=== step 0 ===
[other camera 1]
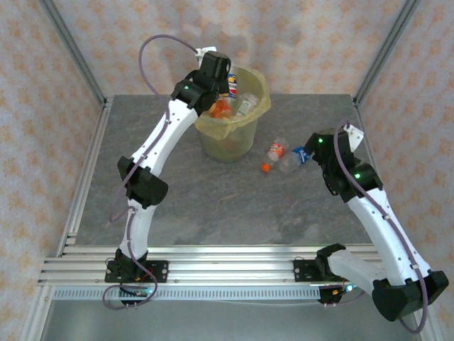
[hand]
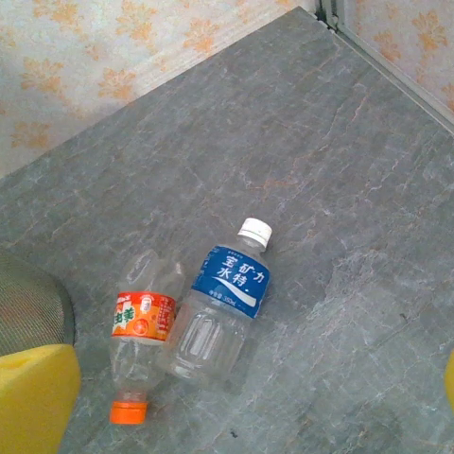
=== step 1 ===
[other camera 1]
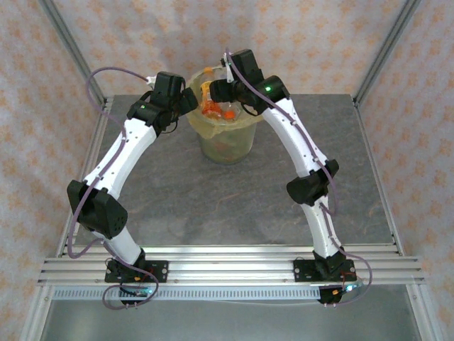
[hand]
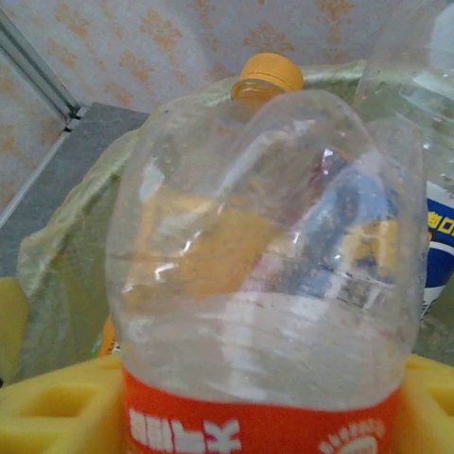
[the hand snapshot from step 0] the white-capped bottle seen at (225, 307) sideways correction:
left by 31 mm
